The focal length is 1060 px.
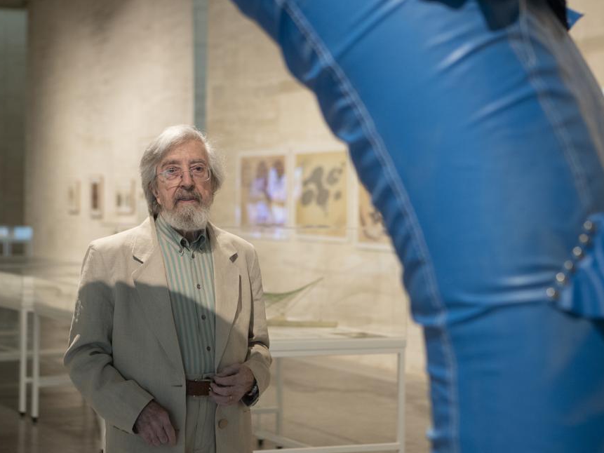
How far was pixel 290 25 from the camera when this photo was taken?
168cm

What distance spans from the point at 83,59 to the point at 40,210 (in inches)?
156

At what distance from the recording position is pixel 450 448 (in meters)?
1.61

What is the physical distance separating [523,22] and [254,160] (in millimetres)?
11970

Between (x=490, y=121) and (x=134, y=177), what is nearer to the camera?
(x=490, y=121)

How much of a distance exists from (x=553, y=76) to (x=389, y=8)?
10.4 inches

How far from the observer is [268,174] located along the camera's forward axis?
13220 millimetres

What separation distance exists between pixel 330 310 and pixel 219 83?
8.21 m

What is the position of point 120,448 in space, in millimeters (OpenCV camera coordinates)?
(-559, 683, 3262)

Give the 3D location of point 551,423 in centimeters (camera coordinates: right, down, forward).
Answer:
(36, 28, 152)

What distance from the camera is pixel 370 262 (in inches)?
274

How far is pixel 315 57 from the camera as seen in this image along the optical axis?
166 cm

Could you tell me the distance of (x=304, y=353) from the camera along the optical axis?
6.45 m

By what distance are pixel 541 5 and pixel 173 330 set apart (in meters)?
1.82

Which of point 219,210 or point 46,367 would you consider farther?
point 219,210

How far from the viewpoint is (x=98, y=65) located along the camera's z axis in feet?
64.6

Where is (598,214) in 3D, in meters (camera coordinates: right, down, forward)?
(0.43, -0.02, 1.55)

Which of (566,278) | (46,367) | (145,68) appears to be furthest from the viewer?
(145,68)

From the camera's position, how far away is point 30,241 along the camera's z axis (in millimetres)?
23551

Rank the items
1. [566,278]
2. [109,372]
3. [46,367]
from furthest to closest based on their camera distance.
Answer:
[46,367] → [109,372] → [566,278]

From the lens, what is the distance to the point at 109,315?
3.27m

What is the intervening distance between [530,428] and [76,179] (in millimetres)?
19927
